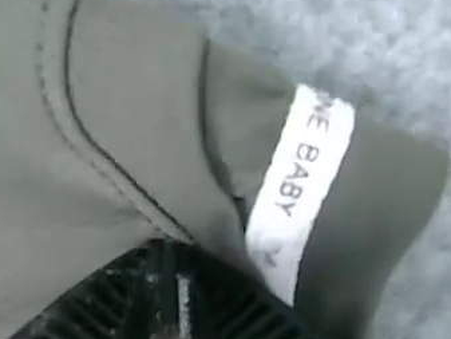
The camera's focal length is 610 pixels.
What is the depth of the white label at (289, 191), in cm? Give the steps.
Physical span ~ 1.2 cm
Endpoints: (263, 182), (321, 203)
Span in the image = sqrt((321 - 263)**2 + (203 - 182)**2) = 62 px
Distance = focal length * physical span / span in the image = 610 * 1.2 / 62 = 11.8 cm
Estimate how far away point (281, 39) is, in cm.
10.5
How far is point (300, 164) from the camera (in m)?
0.112
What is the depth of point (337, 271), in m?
0.119
